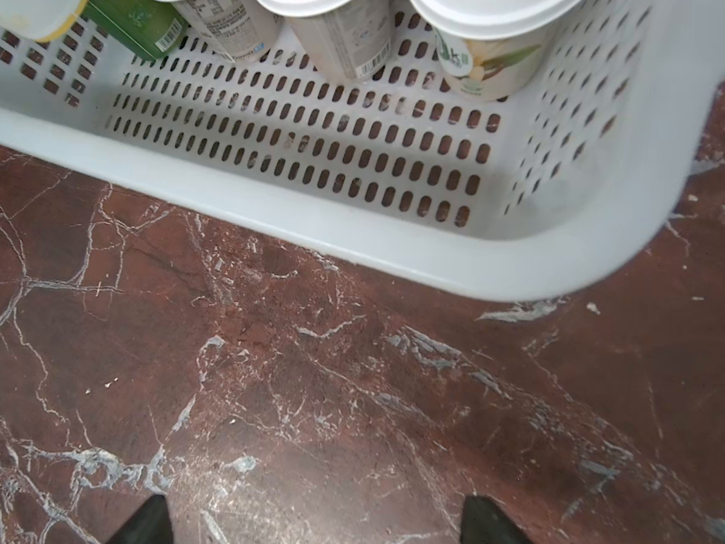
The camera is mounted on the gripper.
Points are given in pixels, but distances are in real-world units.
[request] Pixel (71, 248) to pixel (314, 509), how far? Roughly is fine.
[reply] I'd say 0.23 m.
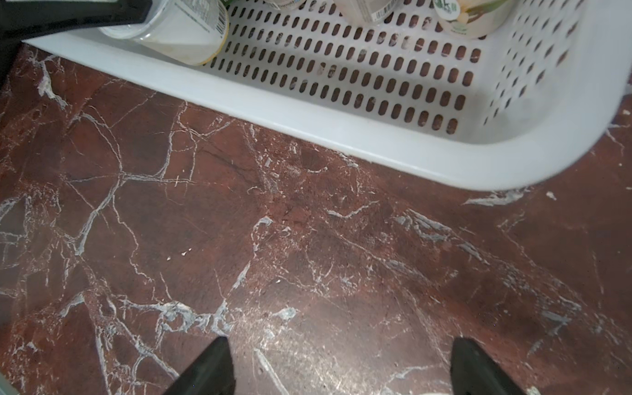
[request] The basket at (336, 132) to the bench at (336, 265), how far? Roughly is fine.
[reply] I'd say 0.12 m.
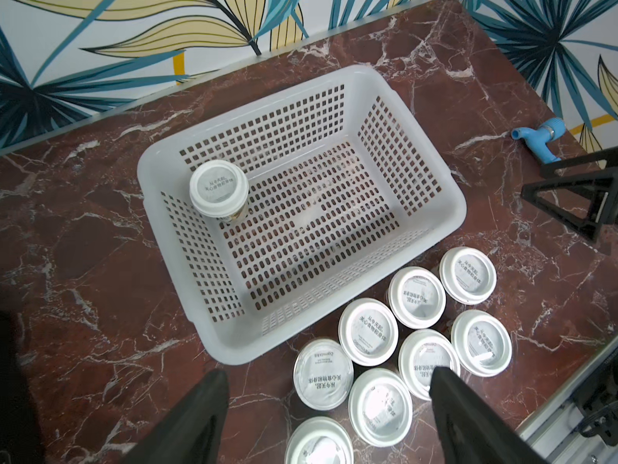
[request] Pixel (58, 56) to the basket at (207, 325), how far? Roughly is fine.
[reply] I'd say 0.42 m.
